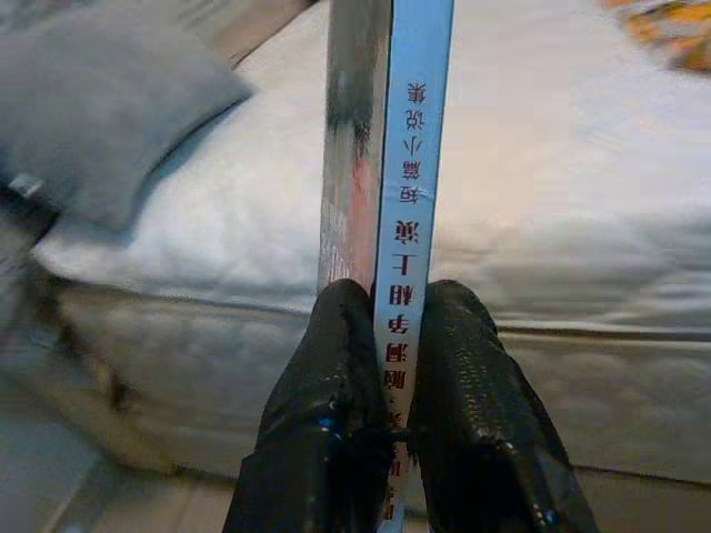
<question>Does the camera see the spot at pixel (518, 172) from a shorter distance than the spot at pixel (169, 271)?
A) No B) Yes</question>
<answer>B</answer>
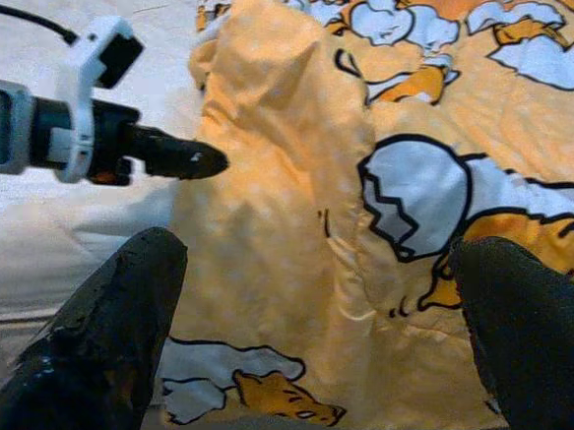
<question>Does the camera see the spot at pixel (49, 198) from a shorter distance than the spot at pixel (344, 57)?
A) Yes B) No</question>
<answer>B</answer>
